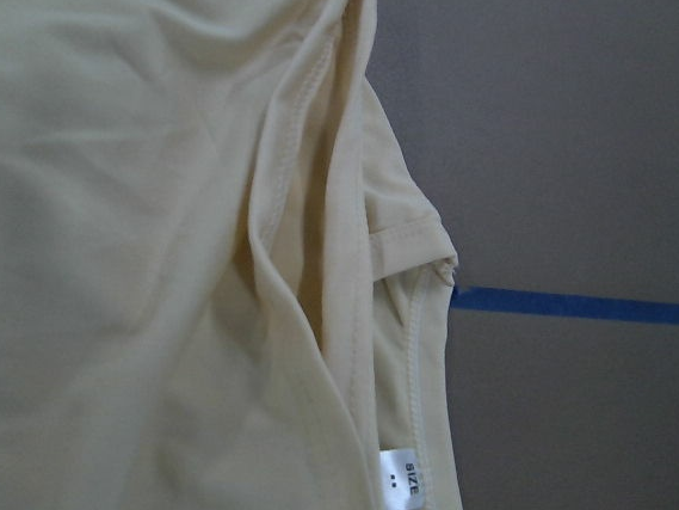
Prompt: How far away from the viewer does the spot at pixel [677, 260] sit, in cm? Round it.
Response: About 27 cm from the camera.

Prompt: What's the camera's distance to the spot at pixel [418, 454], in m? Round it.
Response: Depth: 0.20 m.

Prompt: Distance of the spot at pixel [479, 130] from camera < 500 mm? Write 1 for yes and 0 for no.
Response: 1

